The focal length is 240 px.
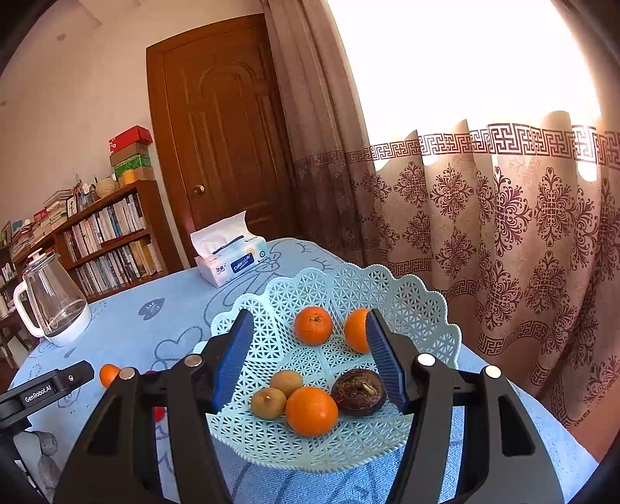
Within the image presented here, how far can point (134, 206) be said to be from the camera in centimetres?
104.1

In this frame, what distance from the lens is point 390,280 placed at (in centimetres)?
23.1

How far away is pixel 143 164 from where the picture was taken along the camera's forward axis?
1034 mm

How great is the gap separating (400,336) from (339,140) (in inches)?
39.23

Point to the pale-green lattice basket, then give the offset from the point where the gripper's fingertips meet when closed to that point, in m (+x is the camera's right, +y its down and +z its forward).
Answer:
(422,306), offset (0.101, 0.010, 0.062)

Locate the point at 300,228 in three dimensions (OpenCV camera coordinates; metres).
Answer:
(-0.046, -0.159, 1.458)

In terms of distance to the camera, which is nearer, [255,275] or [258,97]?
[255,275]

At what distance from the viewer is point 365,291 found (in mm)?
251

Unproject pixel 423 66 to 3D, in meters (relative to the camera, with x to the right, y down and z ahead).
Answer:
(0.302, -0.490, 0.421)

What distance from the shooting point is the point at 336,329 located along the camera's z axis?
247 millimetres

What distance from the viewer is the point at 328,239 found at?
1.10 m

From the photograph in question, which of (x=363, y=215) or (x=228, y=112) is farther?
(x=228, y=112)

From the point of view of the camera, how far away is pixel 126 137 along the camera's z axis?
91.8 centimetres

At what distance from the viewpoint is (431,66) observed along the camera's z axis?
1.326ft

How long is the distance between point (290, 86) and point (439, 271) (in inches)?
38.81

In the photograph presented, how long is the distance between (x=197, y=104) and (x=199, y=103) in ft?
0.05

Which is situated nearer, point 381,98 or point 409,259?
point 381,98

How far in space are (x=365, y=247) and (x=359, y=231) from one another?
0.269 ft

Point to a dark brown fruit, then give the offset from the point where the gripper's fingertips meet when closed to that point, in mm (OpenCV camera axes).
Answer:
(358, 392), offset (35, 61, 17)

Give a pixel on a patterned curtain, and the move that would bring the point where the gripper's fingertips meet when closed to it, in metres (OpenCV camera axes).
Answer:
(503, 233), offset (0.320, -0.071, 0.163)
